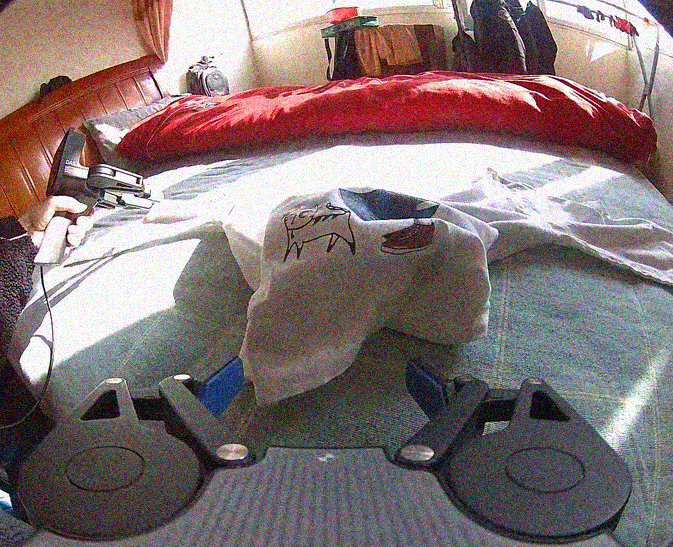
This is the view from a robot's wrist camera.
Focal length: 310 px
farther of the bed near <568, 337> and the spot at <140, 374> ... the spot at <140, 374>
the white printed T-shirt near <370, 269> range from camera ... 7 inches
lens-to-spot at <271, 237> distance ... 8 inches
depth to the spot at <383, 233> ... 7 inches
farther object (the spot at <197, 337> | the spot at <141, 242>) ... the spot at <141, 242>
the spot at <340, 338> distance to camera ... 8 inches
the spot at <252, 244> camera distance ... 11 inches
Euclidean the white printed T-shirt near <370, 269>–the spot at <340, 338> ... 2 inches
